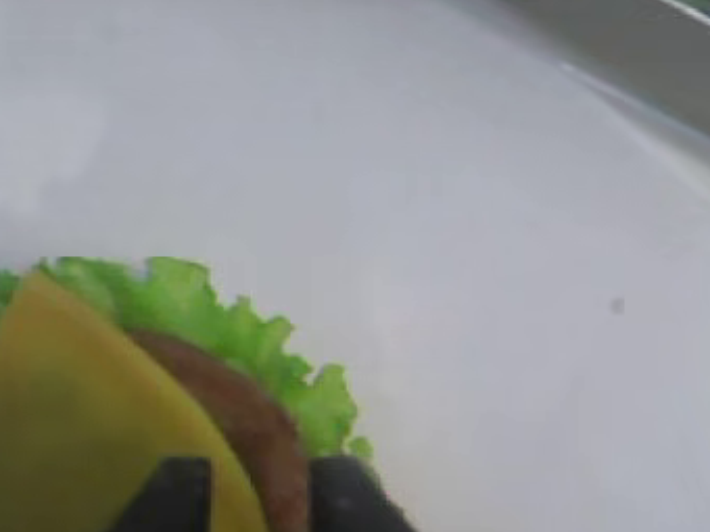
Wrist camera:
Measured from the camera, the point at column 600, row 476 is 0.19 m away.
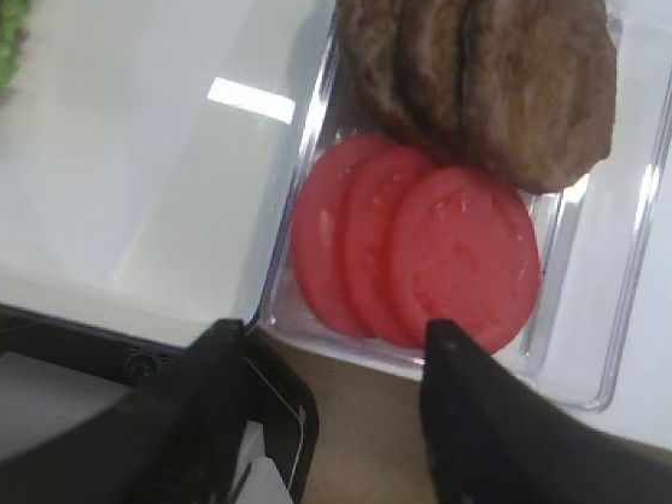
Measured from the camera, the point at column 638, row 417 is 0.27 m away.
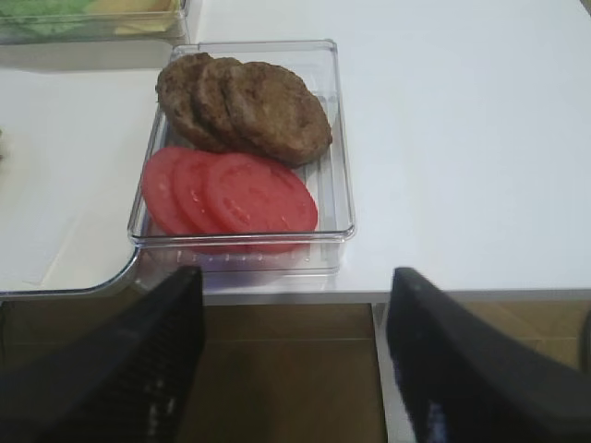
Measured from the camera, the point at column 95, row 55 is 0.42 m away.
